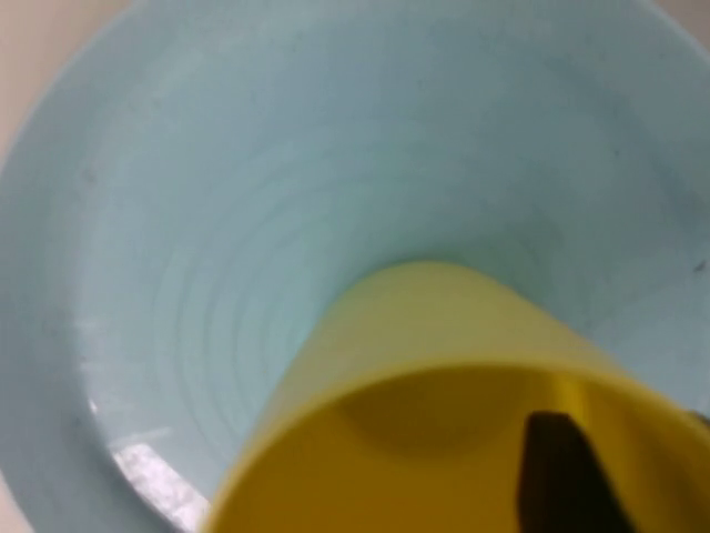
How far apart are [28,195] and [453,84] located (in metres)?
0.104

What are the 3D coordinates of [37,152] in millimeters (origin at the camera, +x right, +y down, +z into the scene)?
(-73, -29, 160)

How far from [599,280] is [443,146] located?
5.1cm

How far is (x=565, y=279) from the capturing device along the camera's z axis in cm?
16.7

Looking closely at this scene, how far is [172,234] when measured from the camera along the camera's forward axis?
0.166 metres

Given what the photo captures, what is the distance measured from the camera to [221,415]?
18.0cm

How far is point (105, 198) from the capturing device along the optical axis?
16.4cm

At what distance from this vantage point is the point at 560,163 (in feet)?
0.520

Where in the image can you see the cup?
(444, 334)

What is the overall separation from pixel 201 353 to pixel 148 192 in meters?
0.044

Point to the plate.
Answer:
[223, 222]

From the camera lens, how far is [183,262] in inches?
6.66

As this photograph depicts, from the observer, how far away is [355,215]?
16.4 centimetres

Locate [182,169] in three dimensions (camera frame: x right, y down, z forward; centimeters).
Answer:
(-3.9, -2.5, 16.1)

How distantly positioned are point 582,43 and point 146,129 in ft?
0.333

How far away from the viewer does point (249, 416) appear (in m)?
0.179
